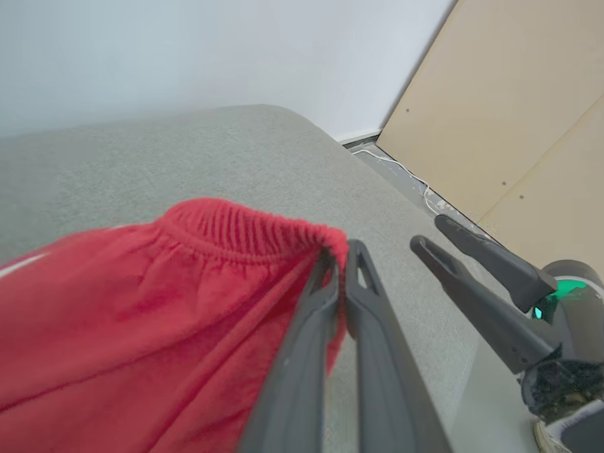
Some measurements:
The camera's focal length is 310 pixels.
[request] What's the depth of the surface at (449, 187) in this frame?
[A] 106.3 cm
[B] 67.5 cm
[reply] A
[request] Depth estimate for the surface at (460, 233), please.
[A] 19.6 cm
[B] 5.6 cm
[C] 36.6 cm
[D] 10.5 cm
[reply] A
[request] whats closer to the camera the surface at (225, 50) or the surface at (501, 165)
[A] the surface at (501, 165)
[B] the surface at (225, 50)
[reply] B
